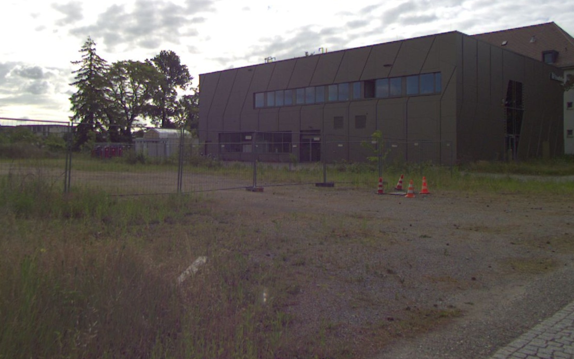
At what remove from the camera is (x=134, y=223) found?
965cm

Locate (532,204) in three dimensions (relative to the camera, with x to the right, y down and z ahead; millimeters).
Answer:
(6549, 595, 15505)

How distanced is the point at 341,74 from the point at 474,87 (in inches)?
419

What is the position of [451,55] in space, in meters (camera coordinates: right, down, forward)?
(12.15, -9.05, 41.09)

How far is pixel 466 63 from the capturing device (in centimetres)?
4184

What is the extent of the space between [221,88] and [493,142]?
2751 cm

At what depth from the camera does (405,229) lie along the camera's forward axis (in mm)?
9957

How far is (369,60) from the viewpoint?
149 ft

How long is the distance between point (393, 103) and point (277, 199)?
103 ft

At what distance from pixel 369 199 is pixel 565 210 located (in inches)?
182

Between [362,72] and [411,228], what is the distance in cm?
3723

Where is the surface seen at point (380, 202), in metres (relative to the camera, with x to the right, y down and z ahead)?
(2.46, 0.58, 14.73)

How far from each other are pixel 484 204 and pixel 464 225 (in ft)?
14.5

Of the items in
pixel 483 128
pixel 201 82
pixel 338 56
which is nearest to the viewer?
pixel 483 128

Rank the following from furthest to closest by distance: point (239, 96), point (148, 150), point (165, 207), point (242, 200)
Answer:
point (239, 96), point (148, 150), point (242, 200), point (165, 207)

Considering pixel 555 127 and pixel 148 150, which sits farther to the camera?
pixel 555 127

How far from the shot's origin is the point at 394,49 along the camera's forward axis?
146 ft

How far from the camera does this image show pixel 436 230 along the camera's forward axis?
9.93m

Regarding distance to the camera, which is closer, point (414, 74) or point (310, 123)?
point (414, 74)

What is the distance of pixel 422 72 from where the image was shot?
1681 inches

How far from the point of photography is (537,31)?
80.5m

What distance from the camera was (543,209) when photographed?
46.8 ft

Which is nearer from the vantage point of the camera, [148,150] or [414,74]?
[414,74]
